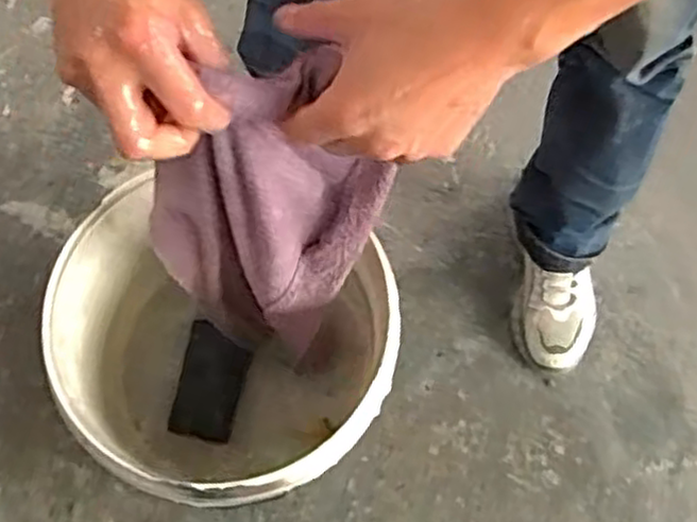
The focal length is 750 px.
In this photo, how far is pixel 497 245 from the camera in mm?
1054

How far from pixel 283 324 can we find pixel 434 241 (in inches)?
14.57

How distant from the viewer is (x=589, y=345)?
1020 millimetres

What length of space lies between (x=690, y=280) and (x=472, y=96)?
0.825 metres

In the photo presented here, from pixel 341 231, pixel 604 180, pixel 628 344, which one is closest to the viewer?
pixel 341 231

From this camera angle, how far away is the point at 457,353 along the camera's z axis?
1.024 m

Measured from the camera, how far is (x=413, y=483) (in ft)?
3.118

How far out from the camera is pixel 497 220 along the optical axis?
3.502 ft

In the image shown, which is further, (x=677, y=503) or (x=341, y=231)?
(x=677, y=503)

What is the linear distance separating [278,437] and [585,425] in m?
0.421

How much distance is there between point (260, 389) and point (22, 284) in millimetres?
396

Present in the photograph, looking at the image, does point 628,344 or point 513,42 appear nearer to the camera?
point 513,42

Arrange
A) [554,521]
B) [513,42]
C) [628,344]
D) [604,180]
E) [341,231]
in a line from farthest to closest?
[628,344] → [554,521] → [604,180] → [341,231] → [513,42]

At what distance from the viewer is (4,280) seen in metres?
1.001

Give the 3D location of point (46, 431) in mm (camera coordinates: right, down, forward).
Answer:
(-382, 216, 946)

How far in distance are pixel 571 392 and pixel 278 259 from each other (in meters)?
0.569

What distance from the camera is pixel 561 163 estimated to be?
87.6 centimetres

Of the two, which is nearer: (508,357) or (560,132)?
(560,132)

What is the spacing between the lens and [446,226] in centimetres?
108.9

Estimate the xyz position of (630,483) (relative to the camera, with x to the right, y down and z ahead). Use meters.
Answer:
(0.355, 0.280, 0.958)

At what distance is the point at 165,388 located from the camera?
32.71 inches

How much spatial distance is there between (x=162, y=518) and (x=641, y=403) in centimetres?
63.4

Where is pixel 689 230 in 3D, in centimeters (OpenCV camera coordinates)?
(49.7, -4.4, 111.1)
